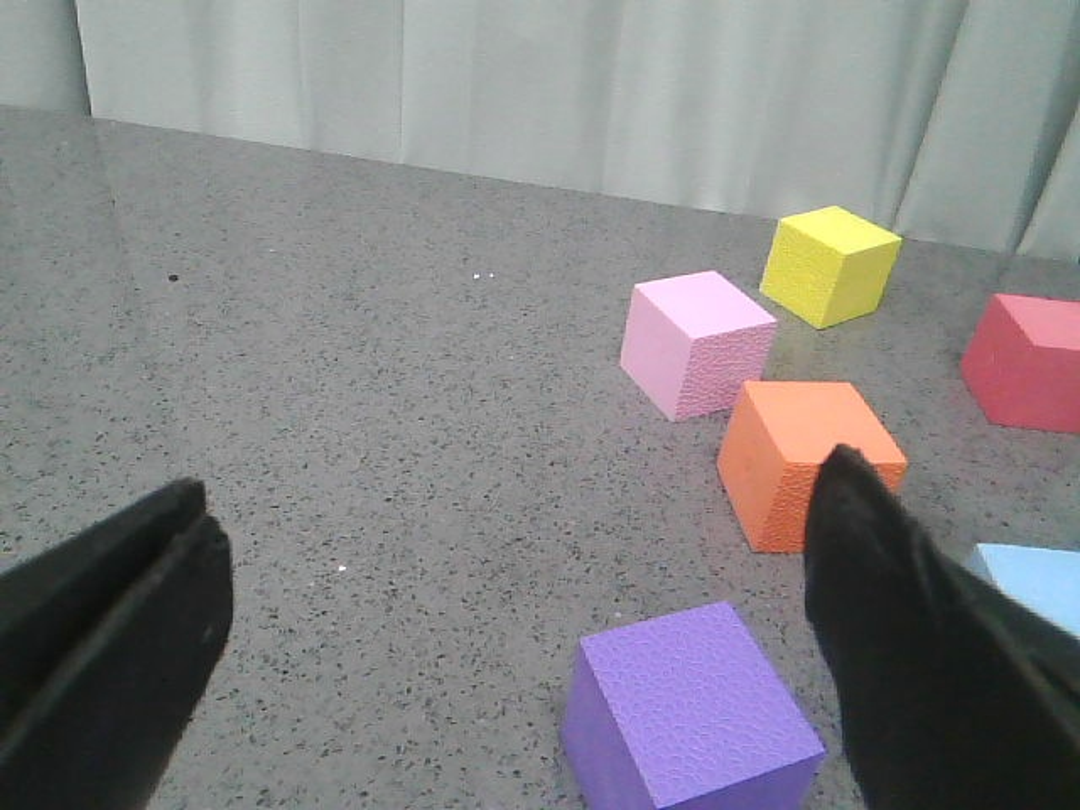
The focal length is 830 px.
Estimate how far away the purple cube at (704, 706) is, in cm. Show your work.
Actual size ≈ 8.0 cm
Endpoints: (566, 706), (799, 706)
Size in the image = 799 - 566 = 233 px
Distance from the camera = focal length × actual size / size in the image = 830 × 8.0 / 233 = 28.5 cm
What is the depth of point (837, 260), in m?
0.556
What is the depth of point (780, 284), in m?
0.607
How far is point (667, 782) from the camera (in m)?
0.247
